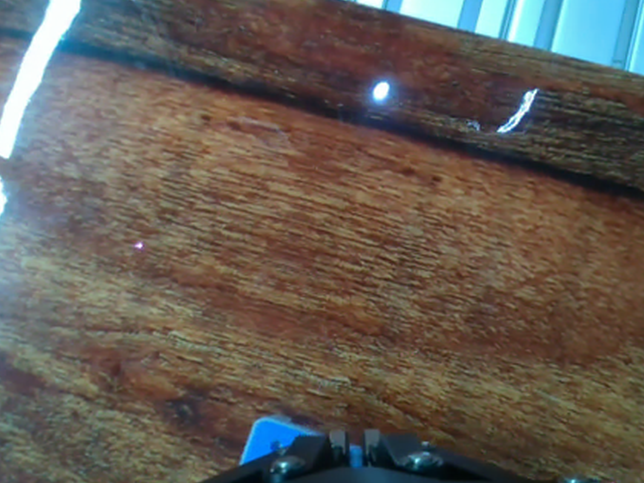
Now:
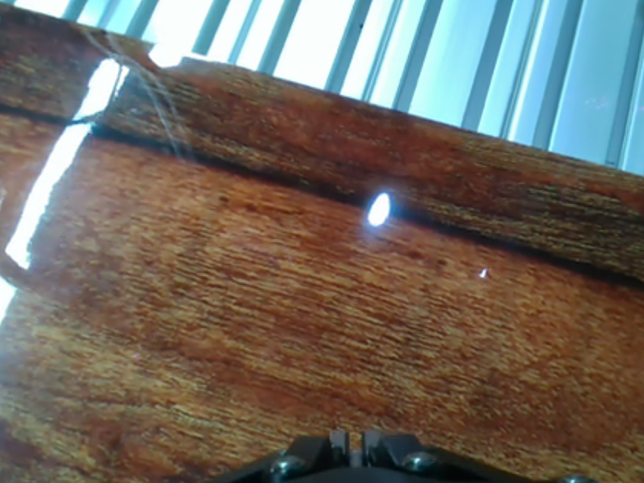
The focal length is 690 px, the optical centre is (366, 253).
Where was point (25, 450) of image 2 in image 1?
[27, 379]
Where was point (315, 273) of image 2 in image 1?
[305, 195]
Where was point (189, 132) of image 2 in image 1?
[163, 43]
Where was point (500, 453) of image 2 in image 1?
[495, 368]
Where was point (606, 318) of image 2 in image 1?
[605, 231]
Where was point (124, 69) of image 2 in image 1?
out of view
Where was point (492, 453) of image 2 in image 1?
[487, 368]
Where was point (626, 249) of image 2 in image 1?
[629, 158]
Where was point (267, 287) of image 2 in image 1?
[257, 210]
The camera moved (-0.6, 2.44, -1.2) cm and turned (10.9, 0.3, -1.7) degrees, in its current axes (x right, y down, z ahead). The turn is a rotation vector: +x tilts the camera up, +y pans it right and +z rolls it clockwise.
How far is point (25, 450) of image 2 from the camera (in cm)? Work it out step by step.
Same point in image 1: (27, 379)
Lens distortion: small
Without the rotation = (27, 379) rotated by (-10.9, -0.3, 1.7) degrees = (-2, 511)
Shift in y = 511 - 450 = 61 px
Pixels from centre = 511 - 253 = 258 px
Depth = (focal length * move down - pixels from centre * move ahead) / shift = (690 * 2.44 - 258 * (-1.2)) / 61 = (1683.6 - (-309.6)) / 61 = 1993.2 / 61 = 32.7 cm
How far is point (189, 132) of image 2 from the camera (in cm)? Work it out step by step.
Same point in image 1: (163, 43)
Lens distortion: small
Without the rotation = (163, 43) rotated by (-10.9, -0.3, 1.7) degrees = (171, 174)
Shift in y = 174 - 132 = 42 px
Pixels from centre = 174 - 253 = -79 px
Depth = (focal length * move down - pixels from centre * move ahead) / shift = (690 * 2.44 - (-79) * (-1.2)) / 42 = (1683.6 - 94.8) / 42 = 1588.8 / 42 = 37.8 cm
